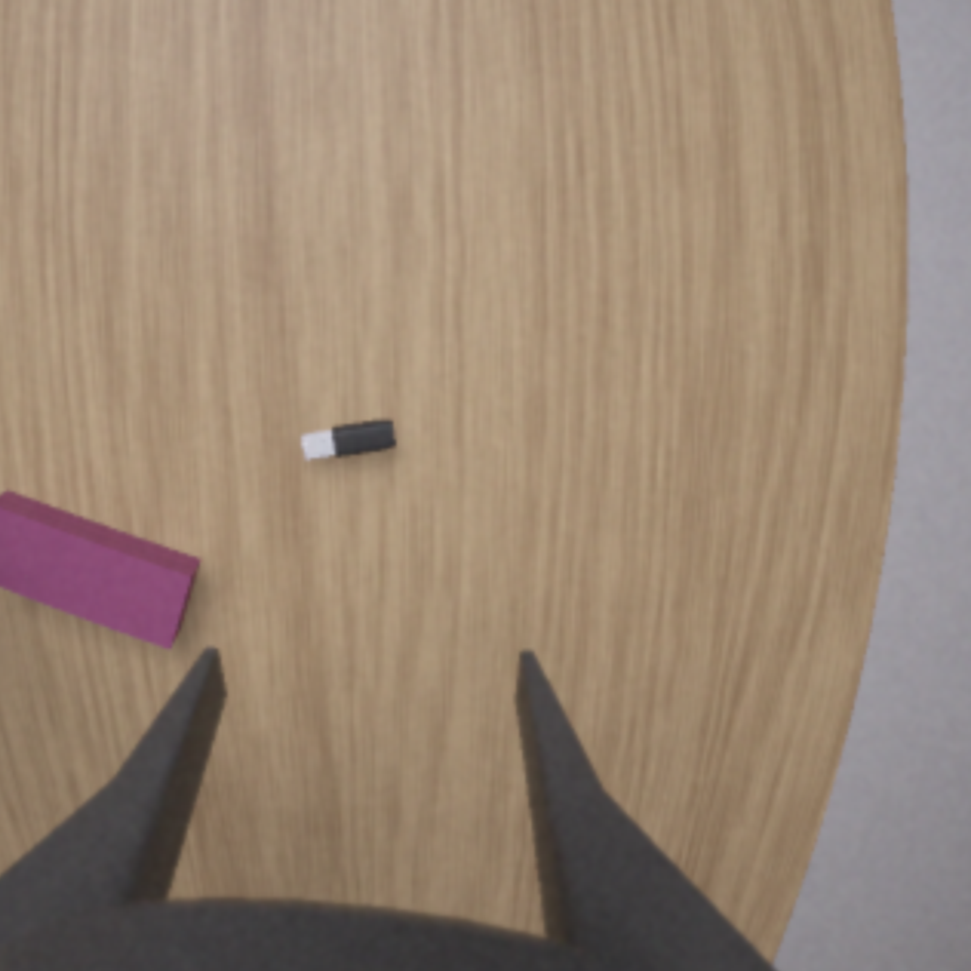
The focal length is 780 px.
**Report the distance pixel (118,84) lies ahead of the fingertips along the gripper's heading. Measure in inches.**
11.1 inches.

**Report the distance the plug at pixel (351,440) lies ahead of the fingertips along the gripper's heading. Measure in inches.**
9.3 inches.

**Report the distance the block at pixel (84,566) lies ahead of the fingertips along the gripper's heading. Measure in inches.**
7.9 inches.

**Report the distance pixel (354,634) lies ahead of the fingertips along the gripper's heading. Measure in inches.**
9.0 inches.

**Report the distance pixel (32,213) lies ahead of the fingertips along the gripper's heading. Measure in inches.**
10.4 inches.

